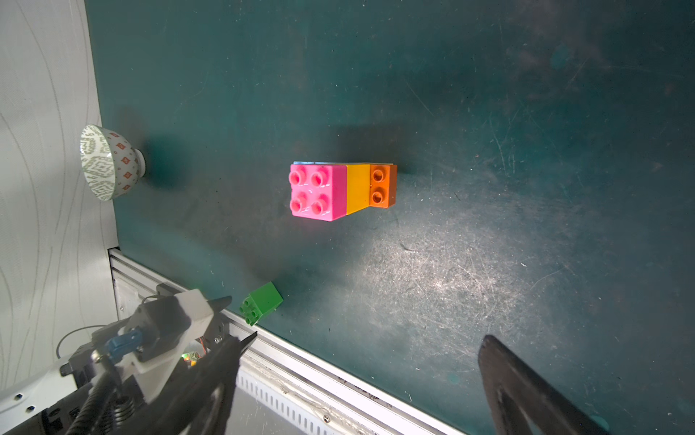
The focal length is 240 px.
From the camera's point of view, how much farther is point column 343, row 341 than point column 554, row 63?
12.9 cm.
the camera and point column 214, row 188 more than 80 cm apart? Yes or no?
No.
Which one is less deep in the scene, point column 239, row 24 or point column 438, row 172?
Point column 438, row 172.
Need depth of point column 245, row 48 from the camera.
31.0 cm.
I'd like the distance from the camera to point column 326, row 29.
25.8 cm.
